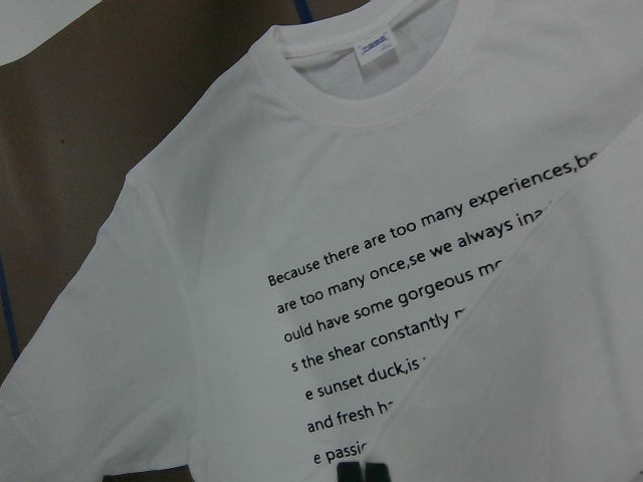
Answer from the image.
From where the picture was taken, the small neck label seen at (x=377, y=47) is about 35.2 centimeters away.
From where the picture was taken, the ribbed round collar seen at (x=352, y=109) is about 35.5 centimeters away.
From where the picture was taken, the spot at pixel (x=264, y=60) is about 38.7 centimeters away.
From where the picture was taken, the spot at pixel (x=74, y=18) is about 47.0 centimeters away.
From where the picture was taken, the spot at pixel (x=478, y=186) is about 31.5 centimeters away.
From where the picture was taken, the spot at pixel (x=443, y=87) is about 33.1 centimeters away.
